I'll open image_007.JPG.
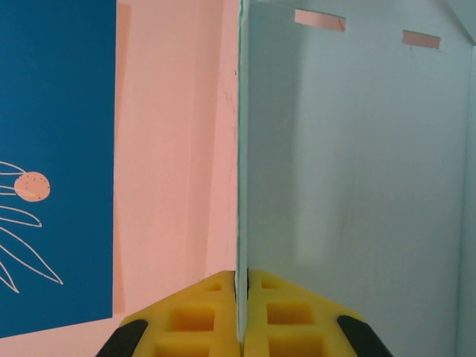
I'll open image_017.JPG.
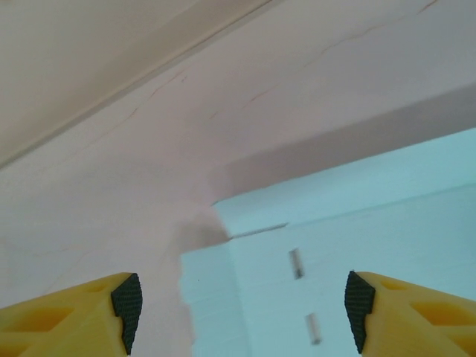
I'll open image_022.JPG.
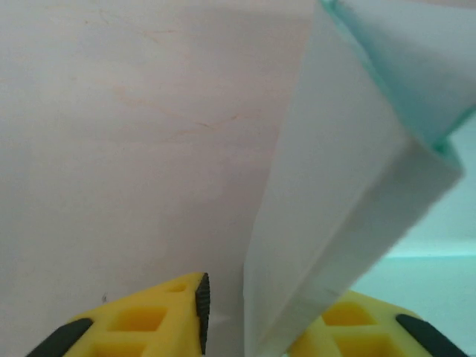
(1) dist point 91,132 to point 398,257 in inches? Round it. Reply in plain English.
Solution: The actual distance between point 91,132 and point 398,257 is close to 6 inches.
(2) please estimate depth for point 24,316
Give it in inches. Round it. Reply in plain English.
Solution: Point 24,316 sits 4 inches from the camera.
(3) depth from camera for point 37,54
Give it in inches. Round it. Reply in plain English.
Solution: From the lens, point 37,54 is about 5 inches away.
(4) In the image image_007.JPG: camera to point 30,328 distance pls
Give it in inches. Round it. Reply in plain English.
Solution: The camera sees point 30,328 at a depth of 14 inches.
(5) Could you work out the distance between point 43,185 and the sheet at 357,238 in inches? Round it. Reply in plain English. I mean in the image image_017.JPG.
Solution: The distance from point 43,185 to the sheet at 357,238 is 13 inches.
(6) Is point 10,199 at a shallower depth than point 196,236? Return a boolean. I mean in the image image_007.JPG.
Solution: True
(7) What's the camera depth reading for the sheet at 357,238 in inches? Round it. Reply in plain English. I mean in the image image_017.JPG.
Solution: Measured from the camera, the sheet at 357,238 is 8 inches away.
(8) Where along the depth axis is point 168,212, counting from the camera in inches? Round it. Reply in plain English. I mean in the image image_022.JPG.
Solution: In camera coordinates, point 168,212 has a depth of 5 inches.
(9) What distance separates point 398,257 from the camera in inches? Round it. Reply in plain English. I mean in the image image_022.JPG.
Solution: Along the camera's viewing axis, point 398,257 is 5 inches out.
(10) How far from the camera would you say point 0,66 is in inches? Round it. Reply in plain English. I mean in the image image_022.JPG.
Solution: Looking through the camera, point 0,66 is about 5 inches away.
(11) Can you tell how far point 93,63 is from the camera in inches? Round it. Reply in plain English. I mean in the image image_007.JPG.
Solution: By my estimate, point 93,63 is 14 inches from the camera.
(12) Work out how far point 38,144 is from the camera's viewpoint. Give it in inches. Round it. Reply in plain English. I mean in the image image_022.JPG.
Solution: Point 38,144 sits 5 inches from the camera.
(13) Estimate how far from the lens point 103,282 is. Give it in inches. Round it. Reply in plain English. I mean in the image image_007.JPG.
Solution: Point 103,282 lies at roughly 16 inches from the camera.
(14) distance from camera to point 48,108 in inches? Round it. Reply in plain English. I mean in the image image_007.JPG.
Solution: The camera is separated from point 48,108 by 13 inches.
